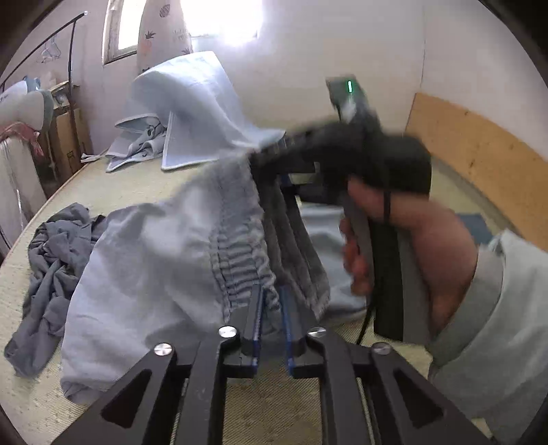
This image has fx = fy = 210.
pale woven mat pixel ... (x=130, y=185)
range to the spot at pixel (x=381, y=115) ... 1109 mm
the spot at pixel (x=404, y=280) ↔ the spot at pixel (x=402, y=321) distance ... 30 mm
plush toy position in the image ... Not visible
